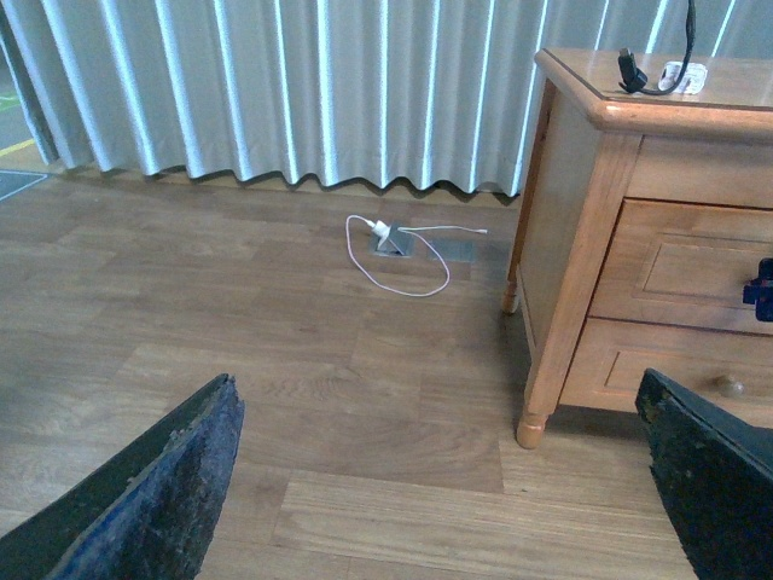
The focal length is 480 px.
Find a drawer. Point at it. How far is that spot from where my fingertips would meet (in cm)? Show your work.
Where the fingertips would meet: pixel (428, 398), depth ~ 10.2 cm
Drawer: pixel (680, 262), depth ~ 51.8 cm
Ahead = object depth - fingertip depth = 51.8 - 10.2 = 41.6 cm
Right of the fingertips ~ 31.0 cm
Down from the fingertips ~ -5.9 cm
Straight-line distance = sqrt(ahead**2 + right**2 + down**2) = sqrt(41.6**2 + 31.0**2 + (-5.9)**2) = 52.2 cm
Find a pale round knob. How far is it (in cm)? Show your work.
Location: (731, 387)
Edges: (719, 377), (740, 397)
Size in the image = sqrt((740 - 719)**2 + (397 - 377)**2) = 29 px
Real size ~ 3.3 cm
Depth = focal length * real size / size in the image = 480 * 3.3 / 29 = 54.6 cm
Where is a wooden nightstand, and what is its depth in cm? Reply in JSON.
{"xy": [645, 226], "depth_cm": 50.1}
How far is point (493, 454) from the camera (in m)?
0.731
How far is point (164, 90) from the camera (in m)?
1.425
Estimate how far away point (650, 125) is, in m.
0.432
